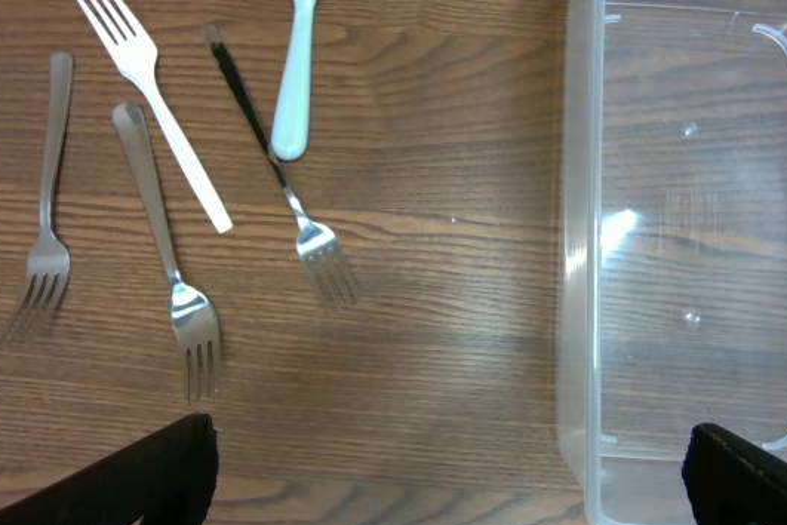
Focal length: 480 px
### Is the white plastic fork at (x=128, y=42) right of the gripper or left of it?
Left

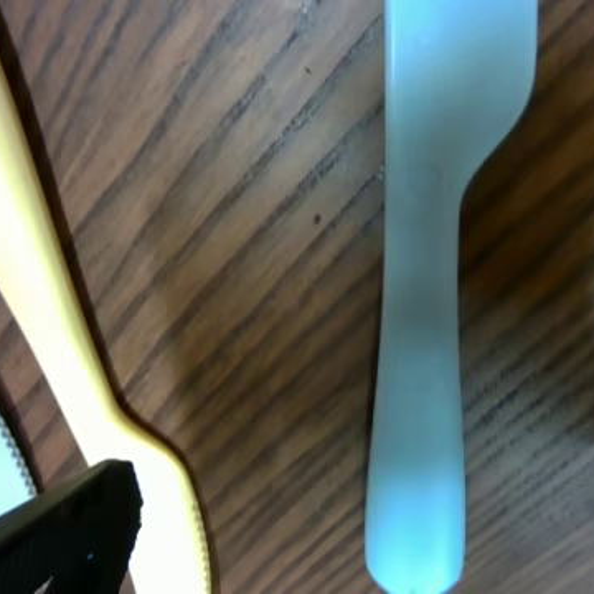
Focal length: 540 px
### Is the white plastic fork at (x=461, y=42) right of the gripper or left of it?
Right

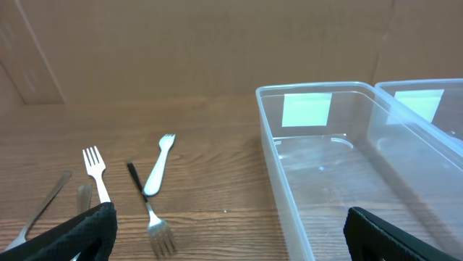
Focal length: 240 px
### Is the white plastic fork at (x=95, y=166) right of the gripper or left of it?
Left

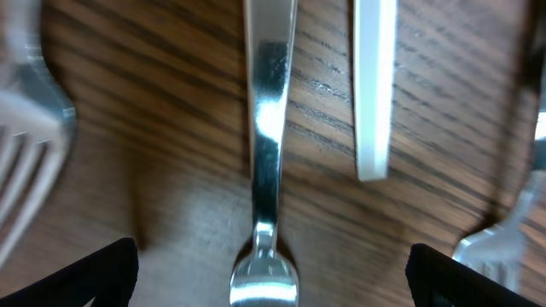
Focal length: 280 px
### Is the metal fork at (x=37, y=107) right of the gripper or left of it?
Left

